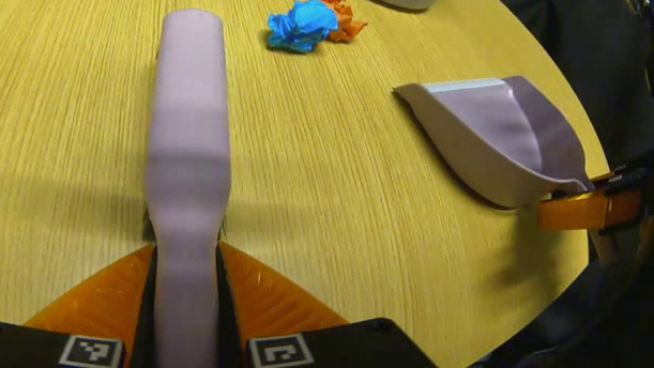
(1) From this vantage point, how far off is the small pale-lilac broom at column 188, row 147 in centimetres? Use a full sentence.
Solution: The small pale-lilac broom at column 188, row 147 is at a depth of 12.7 cm.
(2) From this vantage point, how far off is point column 280, row 340 in centimetres? Use a full sentence.
Solution: Point column 280, row 340 is at a depth of 8.6 cm.
(3) From this vantage point, how far off is point column 380, row 134 in centimetres? Use a full sentence.
Solution: Point column 380, row 134 is at a depth of 24.3 cm.
(4) From this vantage point, how far off is point column 437, row 275 in centimetres? Use a full sentence.
Solution: Point column 437, row 275 is at a depth of 20.6 cm.
(5) From this vantage point, how far off is point column 232, row 341 in centimetres? Use a full sentence.
Solution: Point column 232, row 341 is at a depth of 9.1 cm.
(6) From this vantage point, how far off is point column 105, row 45 in centimetres? Use a full sentence.
Solution: Point column 105, row 45 is at a depth of 17.7 cm.
